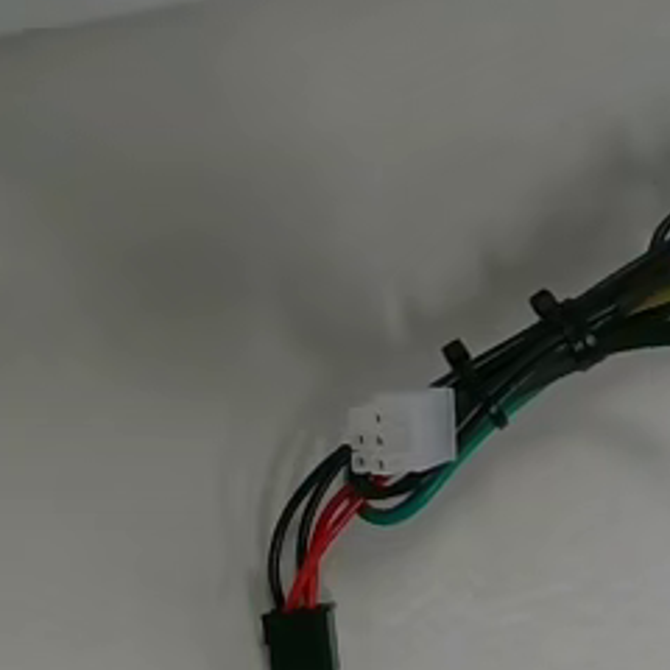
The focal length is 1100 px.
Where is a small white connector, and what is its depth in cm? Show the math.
Pixel: (406, 431)
Edge pixels: (394, 391), (405, 477)
Size in the image = sqrt((405 - 394)^2 + (477 - 391)^2) = 87 px
True size: about 1.6 cm
Depth = focal length * true size / size in the image = 1100 * 1.6 / 87 = 20.2 cm
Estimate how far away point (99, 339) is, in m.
0.24
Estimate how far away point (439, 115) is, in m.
0.25
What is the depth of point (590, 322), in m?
0.21
